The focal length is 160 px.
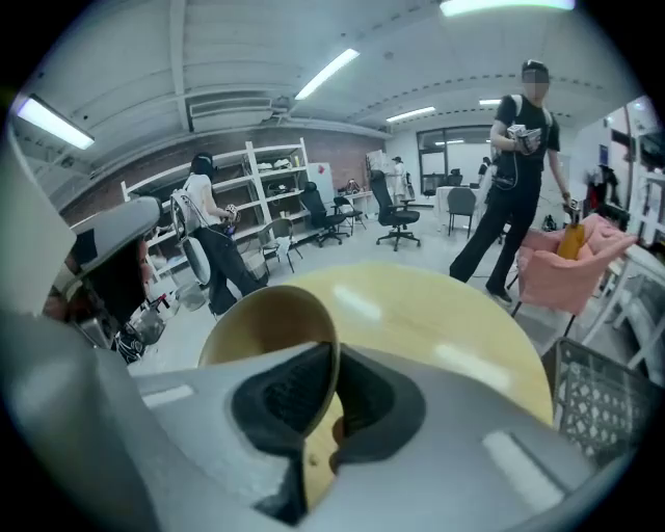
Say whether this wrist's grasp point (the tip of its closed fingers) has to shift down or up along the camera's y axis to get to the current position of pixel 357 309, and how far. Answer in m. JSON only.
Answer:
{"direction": "down", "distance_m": 0.035}

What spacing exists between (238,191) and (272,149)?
39.09 inches

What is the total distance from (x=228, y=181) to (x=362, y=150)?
400.2 centimetres

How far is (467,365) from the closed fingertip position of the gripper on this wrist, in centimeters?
22.6

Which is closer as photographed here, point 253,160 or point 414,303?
point 414,303

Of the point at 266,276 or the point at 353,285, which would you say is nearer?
the point at 353,285

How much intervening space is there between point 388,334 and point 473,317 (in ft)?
0.543

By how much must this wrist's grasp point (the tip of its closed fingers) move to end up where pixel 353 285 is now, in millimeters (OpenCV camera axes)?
(54, -6, 274)

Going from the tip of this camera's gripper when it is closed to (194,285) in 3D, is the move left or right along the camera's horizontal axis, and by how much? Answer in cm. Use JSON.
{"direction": "left", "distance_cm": 191.1}

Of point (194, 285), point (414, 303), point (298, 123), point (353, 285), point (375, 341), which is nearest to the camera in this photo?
point (375, 341)

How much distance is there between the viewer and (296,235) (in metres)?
3.133

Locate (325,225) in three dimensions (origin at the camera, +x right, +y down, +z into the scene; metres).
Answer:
(-0.160, -0.723, 2.739)

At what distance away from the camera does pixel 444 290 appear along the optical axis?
0.299 meters

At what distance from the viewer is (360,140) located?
393.9 centimetres

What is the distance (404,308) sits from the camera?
28.7 centimetres

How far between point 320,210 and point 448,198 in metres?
2.187

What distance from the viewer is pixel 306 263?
7.656ft

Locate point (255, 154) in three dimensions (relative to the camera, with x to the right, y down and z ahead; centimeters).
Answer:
(-133.6, -188.4, 212.3)

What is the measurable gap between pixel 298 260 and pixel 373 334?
91.85 inches

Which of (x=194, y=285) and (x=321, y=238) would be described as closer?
(x=194, y=285)

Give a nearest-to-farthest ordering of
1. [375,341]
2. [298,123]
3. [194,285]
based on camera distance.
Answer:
[375,341], [194,285], [298,123]

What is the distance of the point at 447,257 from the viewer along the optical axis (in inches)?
70.27

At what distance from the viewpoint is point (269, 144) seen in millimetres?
2592

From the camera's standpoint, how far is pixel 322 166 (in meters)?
2.856

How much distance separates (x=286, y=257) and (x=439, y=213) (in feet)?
9.349

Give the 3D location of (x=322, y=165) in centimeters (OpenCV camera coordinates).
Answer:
(-24.5, -204.9, 285.0)

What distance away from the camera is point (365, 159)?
13.987 ft
